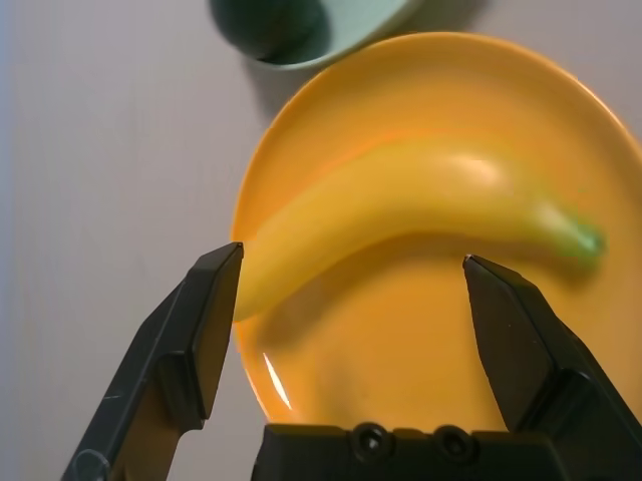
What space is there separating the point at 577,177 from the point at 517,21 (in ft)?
0.20

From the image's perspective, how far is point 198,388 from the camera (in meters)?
0.08

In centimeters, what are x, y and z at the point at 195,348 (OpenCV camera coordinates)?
(-2.6, 2.2, 8.1)

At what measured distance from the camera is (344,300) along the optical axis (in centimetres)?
18.0

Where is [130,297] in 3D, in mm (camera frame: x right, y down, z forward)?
(-161, 46, 335)

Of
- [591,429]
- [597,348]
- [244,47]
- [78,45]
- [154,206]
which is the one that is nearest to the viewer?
[591,429]

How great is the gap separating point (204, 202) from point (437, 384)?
0.18 meters

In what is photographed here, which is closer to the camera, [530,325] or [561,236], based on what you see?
[530,325]

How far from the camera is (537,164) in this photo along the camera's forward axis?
0.420 feet

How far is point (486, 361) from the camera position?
0.11 metres

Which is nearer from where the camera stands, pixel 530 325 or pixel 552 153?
pixel 530 325

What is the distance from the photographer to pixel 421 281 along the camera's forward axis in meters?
0.16

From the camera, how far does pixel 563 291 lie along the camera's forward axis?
125 mm

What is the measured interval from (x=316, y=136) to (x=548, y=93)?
97mm

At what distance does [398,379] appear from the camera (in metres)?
0.17

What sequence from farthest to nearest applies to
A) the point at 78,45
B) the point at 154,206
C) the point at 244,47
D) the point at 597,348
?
1. the point at 78,45
2. the point at 154,206
3. the point at 244,47
4. the point at 597,348

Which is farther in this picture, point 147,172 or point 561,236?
point 147,172

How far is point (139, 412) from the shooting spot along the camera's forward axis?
6.9 centimetres

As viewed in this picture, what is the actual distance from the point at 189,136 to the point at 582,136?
23.8 centimetres

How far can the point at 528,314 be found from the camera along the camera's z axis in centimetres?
8.9

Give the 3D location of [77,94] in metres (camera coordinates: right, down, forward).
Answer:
(-0.264, -0.162, 0.428)

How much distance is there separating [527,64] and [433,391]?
120mm

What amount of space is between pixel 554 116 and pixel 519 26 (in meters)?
0.04
